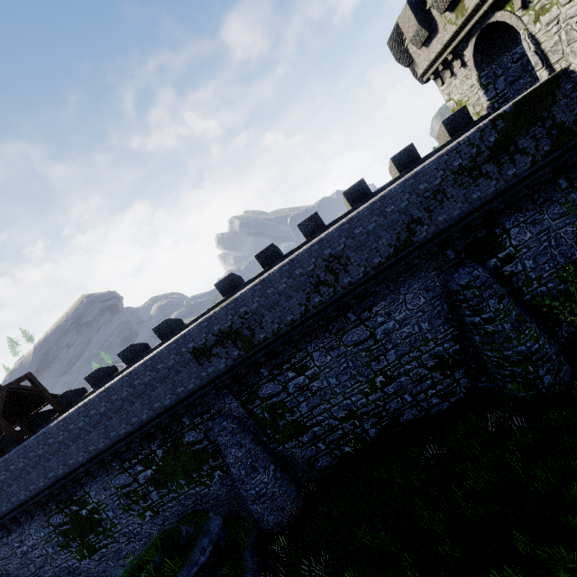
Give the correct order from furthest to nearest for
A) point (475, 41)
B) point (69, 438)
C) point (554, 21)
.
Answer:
point (69, 438), point (475, 41), point (554, 21)

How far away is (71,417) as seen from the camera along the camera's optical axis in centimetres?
1452

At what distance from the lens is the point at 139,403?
14.2 meters

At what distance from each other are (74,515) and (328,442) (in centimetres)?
1529

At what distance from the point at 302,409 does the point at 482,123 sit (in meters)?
14.4

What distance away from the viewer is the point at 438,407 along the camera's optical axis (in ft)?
46.0

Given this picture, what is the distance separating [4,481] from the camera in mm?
15586

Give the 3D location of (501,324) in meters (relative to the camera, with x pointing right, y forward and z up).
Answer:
(8.56, 11.59, -1.43)

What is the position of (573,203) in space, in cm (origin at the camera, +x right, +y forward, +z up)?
(1160, 1173, 346)

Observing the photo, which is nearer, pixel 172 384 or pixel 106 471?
pixel 172 384

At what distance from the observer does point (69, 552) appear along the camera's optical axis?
674 inches

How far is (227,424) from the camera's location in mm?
14312

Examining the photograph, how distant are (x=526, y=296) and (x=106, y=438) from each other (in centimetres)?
2114

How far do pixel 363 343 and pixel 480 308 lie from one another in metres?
5.00

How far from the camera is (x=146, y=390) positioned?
1399cm

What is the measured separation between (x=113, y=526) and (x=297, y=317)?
16.6 metres

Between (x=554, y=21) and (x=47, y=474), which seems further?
(x=47, y=474)

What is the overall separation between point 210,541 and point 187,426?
493 centimetres

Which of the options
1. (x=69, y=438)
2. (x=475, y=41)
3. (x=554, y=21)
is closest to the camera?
(x=554, y=21)

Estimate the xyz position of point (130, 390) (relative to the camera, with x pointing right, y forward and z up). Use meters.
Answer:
(-7.70, 14.03, -4.98)

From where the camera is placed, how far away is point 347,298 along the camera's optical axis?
12.6m

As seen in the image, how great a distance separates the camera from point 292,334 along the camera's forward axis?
13.1m

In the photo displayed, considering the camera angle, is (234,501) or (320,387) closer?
(320,387)
